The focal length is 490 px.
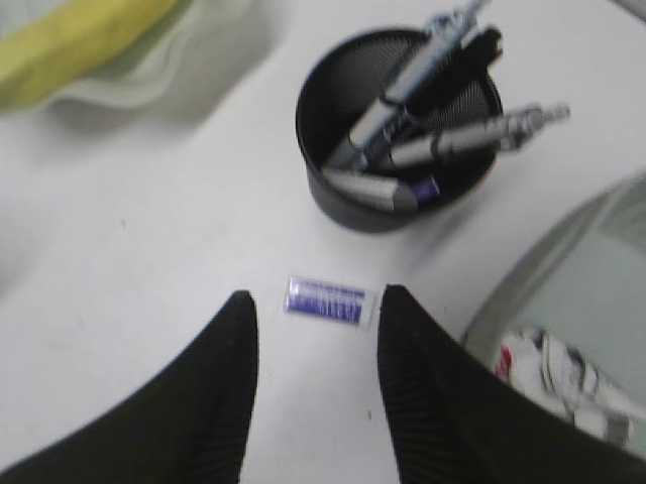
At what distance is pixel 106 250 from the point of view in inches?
11.15

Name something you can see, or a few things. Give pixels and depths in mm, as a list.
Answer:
- eraser (329, 299): 279 mm
- pen holder (400, 131): 219 mm
- waste paper (551, 378): 246 mm

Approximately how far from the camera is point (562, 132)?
0.296m

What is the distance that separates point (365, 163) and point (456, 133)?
0.184 ft

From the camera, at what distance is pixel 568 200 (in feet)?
0.944

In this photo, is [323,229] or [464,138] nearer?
[464,138]

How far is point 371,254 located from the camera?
28.3 cm

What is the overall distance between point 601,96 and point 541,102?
36mm

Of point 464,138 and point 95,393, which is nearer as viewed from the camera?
point 464,138

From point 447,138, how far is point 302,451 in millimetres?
186

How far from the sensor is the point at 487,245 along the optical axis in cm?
28.4

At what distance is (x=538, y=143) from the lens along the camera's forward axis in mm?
294

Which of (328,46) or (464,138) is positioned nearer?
(464,138)

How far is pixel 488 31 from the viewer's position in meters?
0.183

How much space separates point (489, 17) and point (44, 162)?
0.279 metres

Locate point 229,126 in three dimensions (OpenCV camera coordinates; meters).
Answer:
(-0.056, -0.057, 0.290)

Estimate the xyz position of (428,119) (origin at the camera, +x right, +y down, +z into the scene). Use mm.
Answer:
(46, -46, 219)

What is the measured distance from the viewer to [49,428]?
0.899 ft
